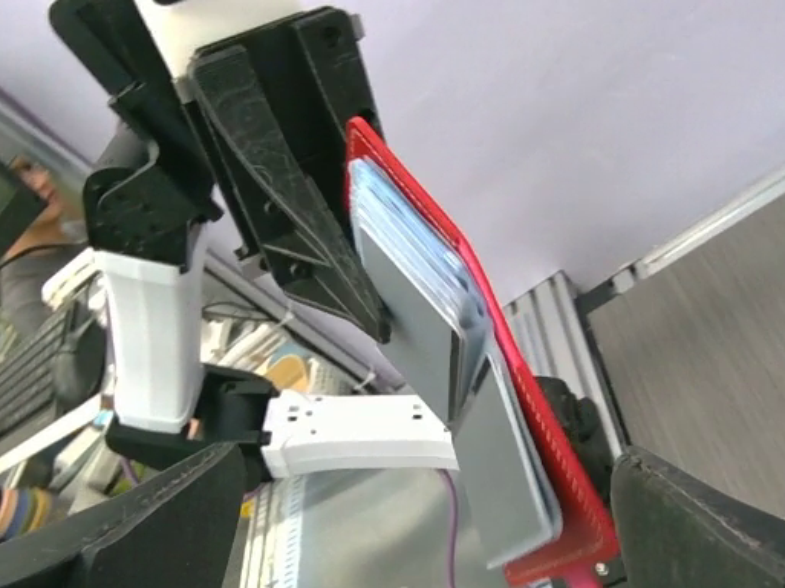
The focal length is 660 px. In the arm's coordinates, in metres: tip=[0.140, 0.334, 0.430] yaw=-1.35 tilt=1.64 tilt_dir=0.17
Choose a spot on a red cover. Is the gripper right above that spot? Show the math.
Red cover: pixel (585, 544)
Where the gripper would land: (539, 544)
Offset right in the picture ≈ 0.005 m
Offset up in the picture ≈ 0.005 m
Picture right, in the arm's axes = (cos(yaw), sin(yaw)) = (cos(-1.35), sin(-1.35)) = (0.219, -0.976)
Picture up, in the arm's axes = (-sin(yaw), cos(yaw)) = (0.976, 0.219)
Move = offset right × picture right + offset up × picture up = 0.005 × (0.219, -0.976) + 0.005 × (0.976, 0.219) = (0.006, -0.004) m
Target = tip + move = (0.140, 0.334) + (0.006, -0.004) = (0.146, 0.330) m
Distance to move = √(0.006² + (-0.004)²) = 0.007 m
Lined up (within 0.02 m)? 0.007 < 0.02, so yes
